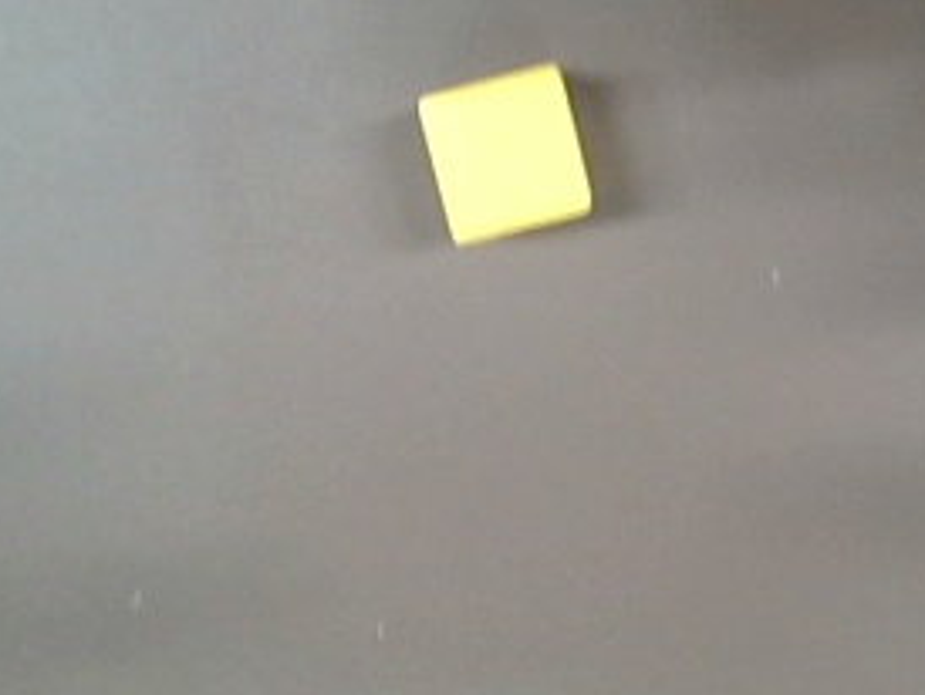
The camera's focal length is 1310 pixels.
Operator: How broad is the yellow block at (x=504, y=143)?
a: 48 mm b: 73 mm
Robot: a
